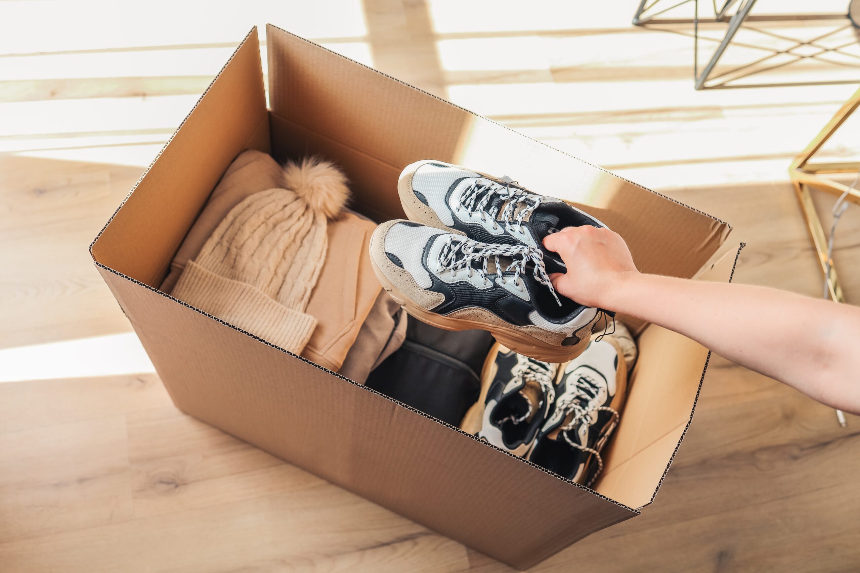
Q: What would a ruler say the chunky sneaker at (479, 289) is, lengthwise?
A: 29.1 cm
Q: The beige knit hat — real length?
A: 25.4 cm
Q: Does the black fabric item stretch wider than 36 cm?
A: Nope
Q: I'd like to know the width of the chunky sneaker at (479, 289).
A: 11.0 cm
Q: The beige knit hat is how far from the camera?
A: 99.9 cm
